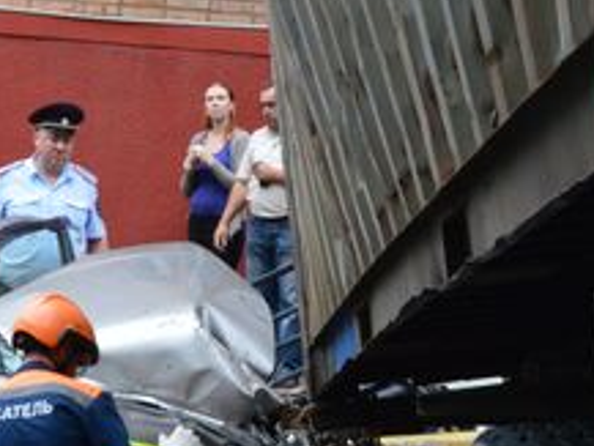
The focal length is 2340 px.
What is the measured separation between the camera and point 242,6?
14.9 metres

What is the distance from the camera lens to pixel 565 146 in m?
3.79

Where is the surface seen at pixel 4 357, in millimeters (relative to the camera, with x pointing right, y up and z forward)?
(-1145, -523, 9211)

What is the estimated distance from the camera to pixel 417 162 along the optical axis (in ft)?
17.3

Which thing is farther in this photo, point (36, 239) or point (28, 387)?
point (36, 239)

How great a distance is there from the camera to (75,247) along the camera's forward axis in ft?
37.2

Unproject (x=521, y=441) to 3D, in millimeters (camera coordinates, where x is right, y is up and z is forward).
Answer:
(494, -481, 5168)

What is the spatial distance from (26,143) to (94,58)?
0.69 m

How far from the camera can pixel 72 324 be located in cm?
675

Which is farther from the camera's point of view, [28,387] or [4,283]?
[4,283]

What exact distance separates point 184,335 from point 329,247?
252cm

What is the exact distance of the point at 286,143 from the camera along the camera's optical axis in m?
8.20

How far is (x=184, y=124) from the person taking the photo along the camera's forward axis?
48.2ft

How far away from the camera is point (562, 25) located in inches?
144

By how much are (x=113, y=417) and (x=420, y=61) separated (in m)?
2.07

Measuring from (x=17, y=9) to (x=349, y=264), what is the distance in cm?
817

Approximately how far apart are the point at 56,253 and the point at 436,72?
6.37 m

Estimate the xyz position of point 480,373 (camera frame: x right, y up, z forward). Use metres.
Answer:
(0.55, -0.45, 7.09)

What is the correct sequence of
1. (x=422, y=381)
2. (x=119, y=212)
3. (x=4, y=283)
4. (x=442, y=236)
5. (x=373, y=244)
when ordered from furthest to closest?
(x=119, y=212) → (x=4, y=283) → (x=422, y=381) → (x=373, y=244) → (x=442, y=236)

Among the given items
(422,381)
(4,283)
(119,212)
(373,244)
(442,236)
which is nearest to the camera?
(442,236)

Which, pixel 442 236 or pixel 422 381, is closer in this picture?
pixel 442 236

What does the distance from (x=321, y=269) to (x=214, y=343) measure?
2.14 metres

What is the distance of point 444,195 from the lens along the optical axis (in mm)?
4974
